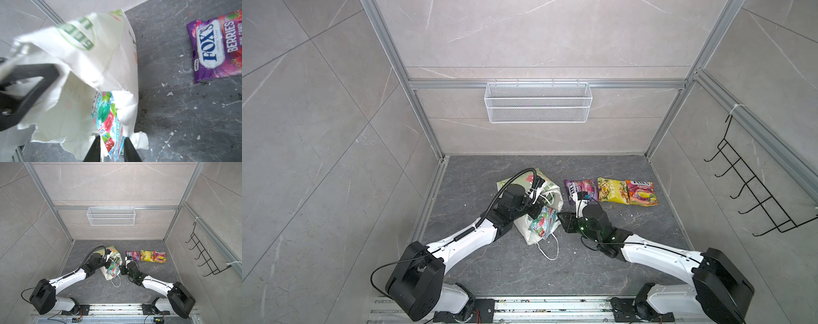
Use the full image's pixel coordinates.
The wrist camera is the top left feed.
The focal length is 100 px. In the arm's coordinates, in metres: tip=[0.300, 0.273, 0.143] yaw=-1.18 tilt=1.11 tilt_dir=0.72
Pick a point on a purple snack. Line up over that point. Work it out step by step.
Purple snack: at (224, 44)
Where the gripper would land: (136, 143)
Error right in the image ≈ 0.168 m
Error up in the image ≈ 0.137 m
Image right, in the arm's axes = (cos(yaw), sin(yaw)) = (cos(-1.18), sin(-1.18)) = (0.381, -0.925)
Image up, in the arm's axes = (-sin(yaw), cos(yaw)) = (0.925, 0.381)
Move = error right × image right + error up × image up = 0.168 × (0.381, -0.925) + 0.137 × (0.925, 0.381) = (0.191, -0.103) m
Goal = tip + move = (0.300, 0.273) + (0.191, -0.103) = (0.491, 0.170) m
Length of the move = √(0.191² + (-0.103)²) = 0.217 m
Lined up to begin with (within 0.02 m)? 0.217 ≥ 0.02, so no
